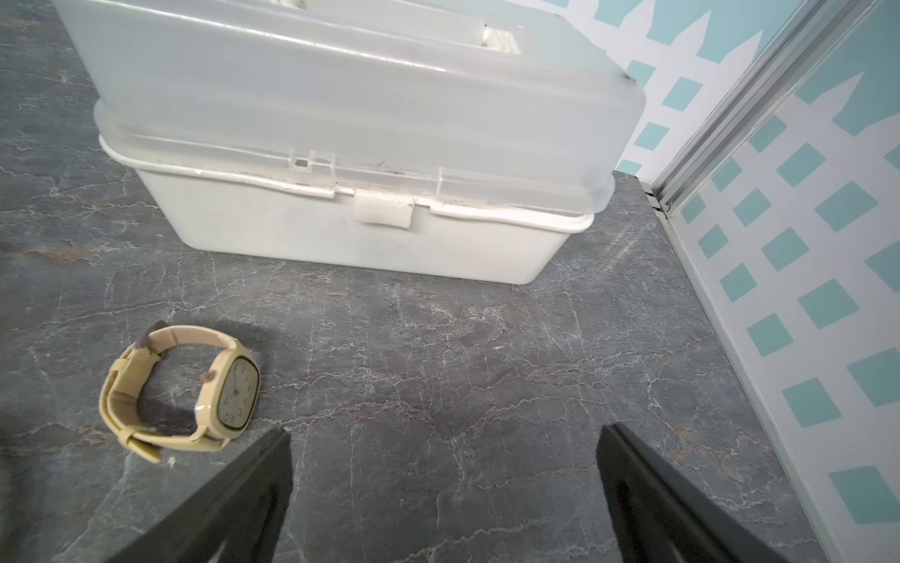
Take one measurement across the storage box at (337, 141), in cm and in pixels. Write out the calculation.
True size ≈ 26.0 cm
Edges: (101, 141), (626, 141)
Size in the image = 626 − 101 = 525 px
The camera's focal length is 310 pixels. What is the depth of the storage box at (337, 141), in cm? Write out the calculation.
Depth = focal length × true size / size in the image = 310 × 26.0 / 525 = 15.4 cm
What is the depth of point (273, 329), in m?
0.184
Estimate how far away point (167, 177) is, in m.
0.167
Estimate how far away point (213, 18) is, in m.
0.128
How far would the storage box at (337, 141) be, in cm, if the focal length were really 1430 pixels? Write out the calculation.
Depth = focal length × true size / size in the image = 1430 × 26.0 / 525 = 70.8 cm
